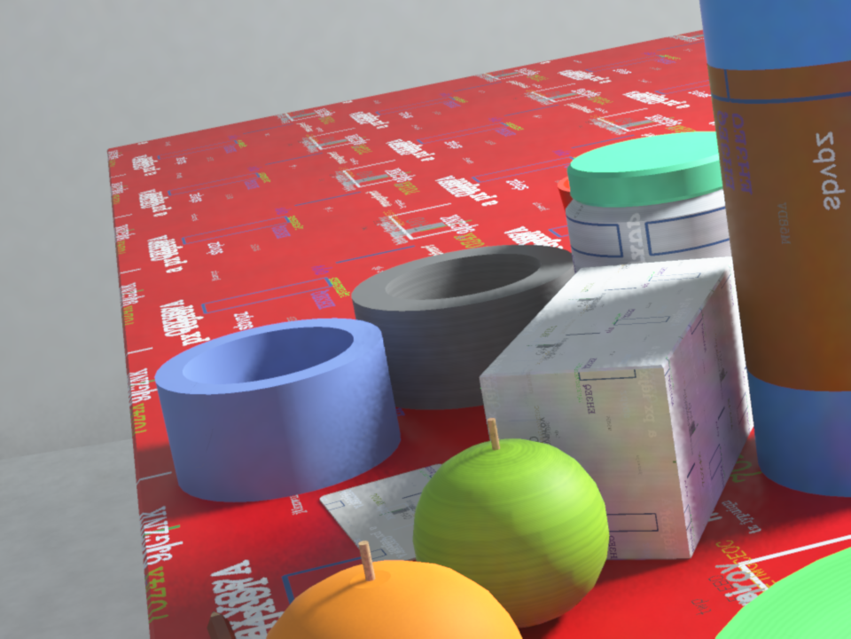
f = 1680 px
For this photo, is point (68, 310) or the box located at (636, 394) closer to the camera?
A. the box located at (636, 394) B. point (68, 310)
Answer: A. the box located at (636, 394)
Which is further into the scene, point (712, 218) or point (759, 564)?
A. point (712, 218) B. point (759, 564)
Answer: A. point (712, 218)
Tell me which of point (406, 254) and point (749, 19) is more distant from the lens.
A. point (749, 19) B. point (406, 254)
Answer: B. point (406, 254)
